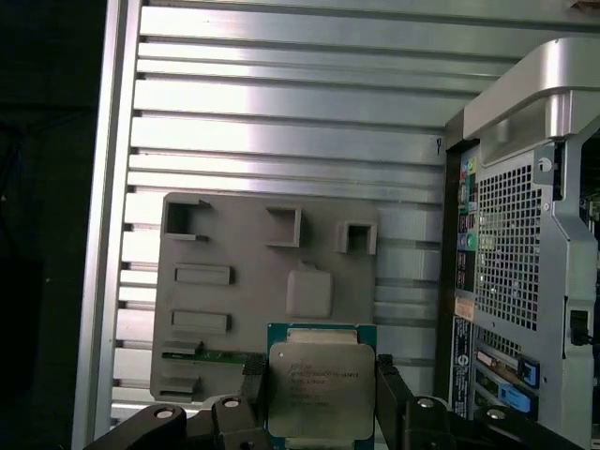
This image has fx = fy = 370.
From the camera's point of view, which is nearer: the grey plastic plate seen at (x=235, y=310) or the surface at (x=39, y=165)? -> The grey plastic plate seen at (x=235, y=310), by the look of it.
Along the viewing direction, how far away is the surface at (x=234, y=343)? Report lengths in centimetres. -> Looks like 37.0 centimetres.
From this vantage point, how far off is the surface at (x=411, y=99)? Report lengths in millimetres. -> Looks like 386 millimetres.
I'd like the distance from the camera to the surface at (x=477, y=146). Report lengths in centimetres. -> 33.2 centimetres.
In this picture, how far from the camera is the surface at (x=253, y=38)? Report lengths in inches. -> About 15.3 inches from the camera.
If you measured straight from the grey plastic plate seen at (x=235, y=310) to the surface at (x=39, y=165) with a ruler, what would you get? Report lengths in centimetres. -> I'd say 121.3 centimetres.
